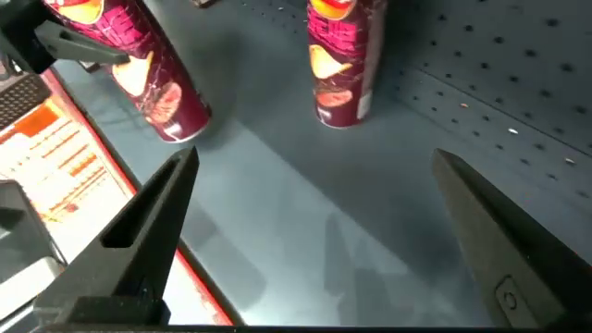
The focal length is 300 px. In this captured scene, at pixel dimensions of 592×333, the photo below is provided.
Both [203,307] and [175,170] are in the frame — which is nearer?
[175,170]

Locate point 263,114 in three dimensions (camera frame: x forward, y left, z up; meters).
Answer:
(0.405, 0.042, 0.071)

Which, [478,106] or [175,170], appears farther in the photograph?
[478,106]

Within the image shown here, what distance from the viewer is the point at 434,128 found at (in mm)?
358

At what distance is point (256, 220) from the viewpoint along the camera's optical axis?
1.075 feet

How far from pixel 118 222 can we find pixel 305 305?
23.2 cm

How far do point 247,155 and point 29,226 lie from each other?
0.405m

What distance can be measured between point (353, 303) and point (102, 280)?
249mm

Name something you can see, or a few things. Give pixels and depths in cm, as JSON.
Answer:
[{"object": "tilted can", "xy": [158, 83], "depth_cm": 27.8}, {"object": "upright can", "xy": [342, 64], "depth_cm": 27.7}]

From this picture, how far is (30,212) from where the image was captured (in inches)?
19.78

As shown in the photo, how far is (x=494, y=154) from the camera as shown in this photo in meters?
0.335

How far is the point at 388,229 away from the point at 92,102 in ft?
1.566

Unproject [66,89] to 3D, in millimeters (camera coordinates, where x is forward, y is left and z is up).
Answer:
(500, 382, 131)

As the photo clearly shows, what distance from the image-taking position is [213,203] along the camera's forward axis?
0.348 m

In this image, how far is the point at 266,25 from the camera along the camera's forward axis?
484 mm

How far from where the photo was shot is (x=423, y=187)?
0.321m

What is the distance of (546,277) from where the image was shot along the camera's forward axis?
0.223 feet

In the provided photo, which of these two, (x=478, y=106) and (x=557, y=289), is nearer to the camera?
(x=557, y=289)
